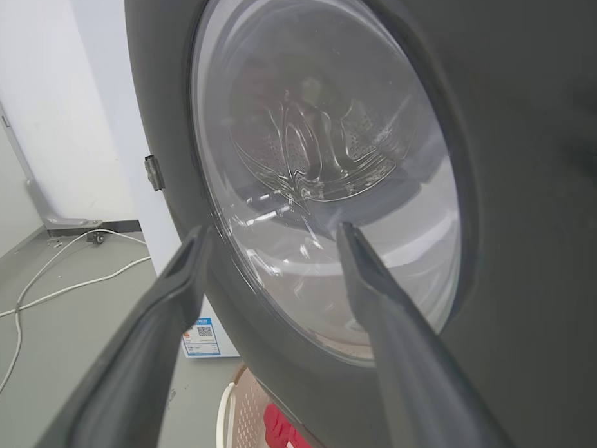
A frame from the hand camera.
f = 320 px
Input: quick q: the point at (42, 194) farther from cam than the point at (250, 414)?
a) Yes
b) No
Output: a) Yes
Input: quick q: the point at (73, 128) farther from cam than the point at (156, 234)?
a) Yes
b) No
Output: a) Yes
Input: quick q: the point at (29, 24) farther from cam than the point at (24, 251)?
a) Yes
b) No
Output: b) No
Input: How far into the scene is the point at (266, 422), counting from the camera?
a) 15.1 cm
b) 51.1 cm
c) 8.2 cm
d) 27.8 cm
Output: b) 51.1 cm
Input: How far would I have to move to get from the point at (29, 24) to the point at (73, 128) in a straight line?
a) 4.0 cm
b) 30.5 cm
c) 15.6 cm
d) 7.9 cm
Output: b) 30.5 cm
